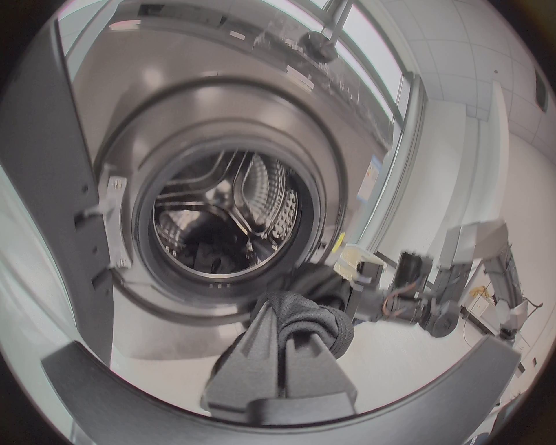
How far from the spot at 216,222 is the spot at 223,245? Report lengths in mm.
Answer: 92 millimetres
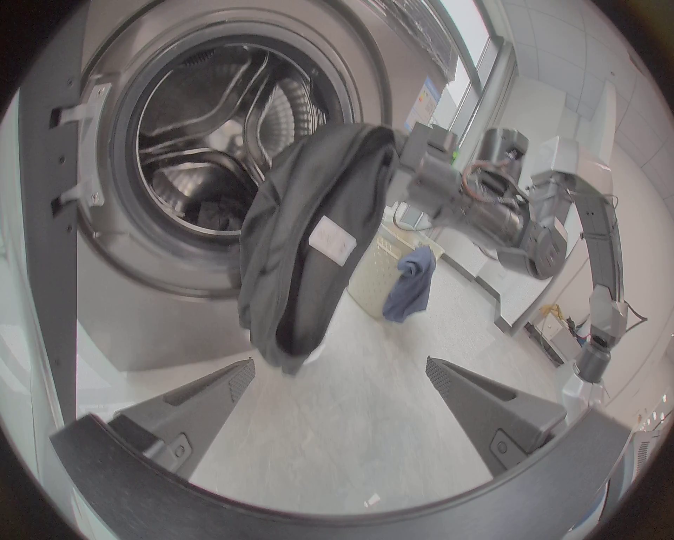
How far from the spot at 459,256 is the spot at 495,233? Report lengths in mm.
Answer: 2352 millimetres
